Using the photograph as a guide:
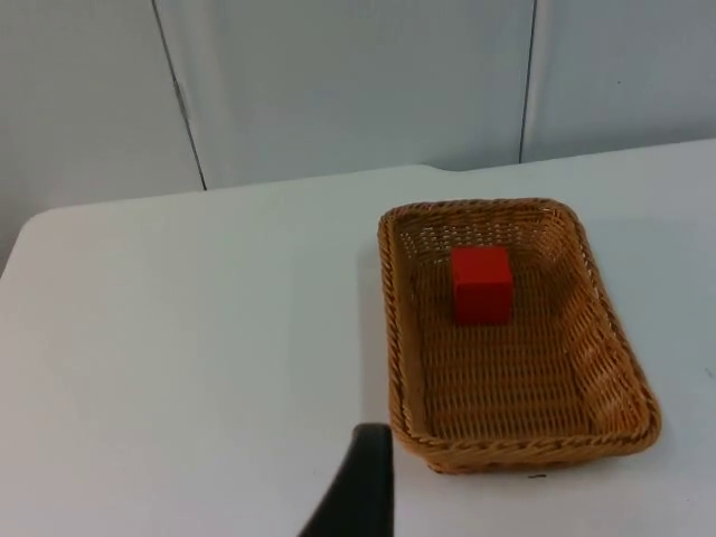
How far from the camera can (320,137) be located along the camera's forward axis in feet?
2.704

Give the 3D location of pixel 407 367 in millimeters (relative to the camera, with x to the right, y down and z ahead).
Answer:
(36, 69, 540)

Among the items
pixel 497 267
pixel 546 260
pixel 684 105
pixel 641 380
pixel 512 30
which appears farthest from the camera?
pixel 684 105

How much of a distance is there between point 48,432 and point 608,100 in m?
0.712

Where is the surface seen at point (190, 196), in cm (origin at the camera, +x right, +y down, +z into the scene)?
(-21.1, -10.3, 84.5)

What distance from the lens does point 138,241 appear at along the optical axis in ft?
2.566

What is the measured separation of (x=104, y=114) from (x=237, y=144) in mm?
148

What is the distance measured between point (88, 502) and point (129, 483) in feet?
0.103

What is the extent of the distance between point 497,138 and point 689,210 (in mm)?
238

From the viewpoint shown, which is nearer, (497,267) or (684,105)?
(497,267)

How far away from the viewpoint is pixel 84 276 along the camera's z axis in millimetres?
739

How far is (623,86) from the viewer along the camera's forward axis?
832mm

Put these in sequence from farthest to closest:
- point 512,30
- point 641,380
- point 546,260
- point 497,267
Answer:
point 512,30
point 546,260
point 497,267
point 641,380

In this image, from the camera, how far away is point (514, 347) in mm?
608

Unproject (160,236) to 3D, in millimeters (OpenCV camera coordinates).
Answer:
(-231, -50, 787)

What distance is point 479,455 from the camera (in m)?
0.474

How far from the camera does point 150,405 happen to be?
1.972 ft

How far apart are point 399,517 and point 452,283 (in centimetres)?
21.7

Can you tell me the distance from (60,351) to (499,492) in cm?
42.3

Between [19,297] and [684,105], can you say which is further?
[684,105]

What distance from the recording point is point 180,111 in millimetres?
779

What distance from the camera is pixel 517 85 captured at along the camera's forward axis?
81.2 cm
